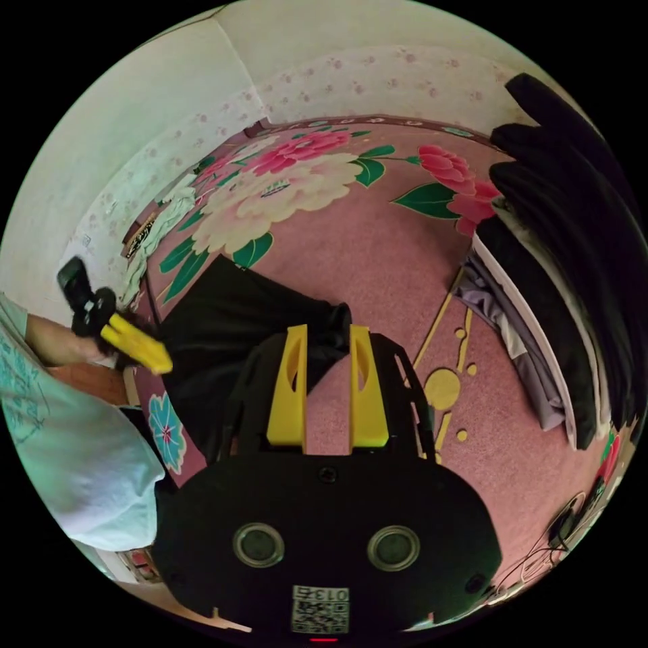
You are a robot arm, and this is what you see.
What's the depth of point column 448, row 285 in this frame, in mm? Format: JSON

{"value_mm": 301}

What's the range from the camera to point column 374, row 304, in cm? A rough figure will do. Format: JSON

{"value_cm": 32}

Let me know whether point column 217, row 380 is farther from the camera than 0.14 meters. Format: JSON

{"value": true}

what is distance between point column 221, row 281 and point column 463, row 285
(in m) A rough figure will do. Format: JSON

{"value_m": 0.53}

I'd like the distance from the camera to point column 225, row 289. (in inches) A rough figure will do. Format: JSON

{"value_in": 16}

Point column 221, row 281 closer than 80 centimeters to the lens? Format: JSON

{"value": true}

